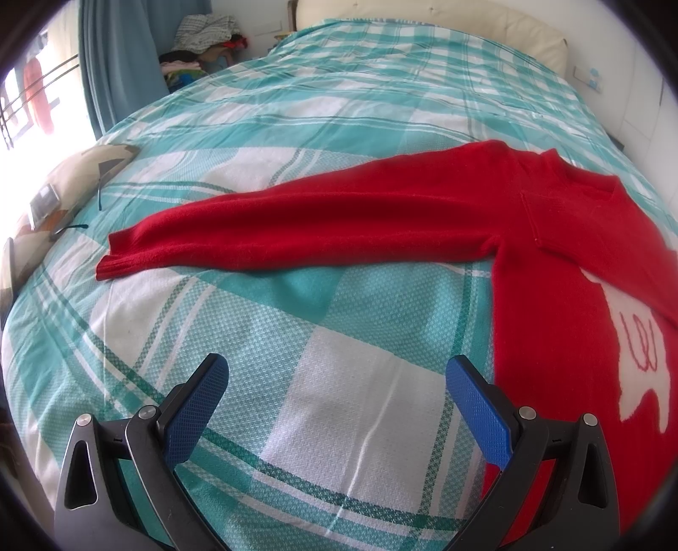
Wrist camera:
Looking at this photo, is the spot at column 345, row 491 farther from the camera than the spot at column 353, row 163?
[1] Yes
[2] No
2
distance camera the spot at column 282, row 297
[1] 71 mm
[2] 216 mm
[3] 149 mm
[4] 103 mm
3
What's the range from the camera to the spot at column 312, row 319?
[1] 67 mm
[2] 139 mm
2
What's the z-distance of the spot at column 132, row 298 from the camera?
[1] 146 mm
[2] 302 mm
[3] 626 mm
[4] 71 mm
1
From where this photo was taken, how far away is the spot at column 392, row 380?
[1] 117 mm
[2] 385 mm
[3] 212 mm
[4] 698 mm
1
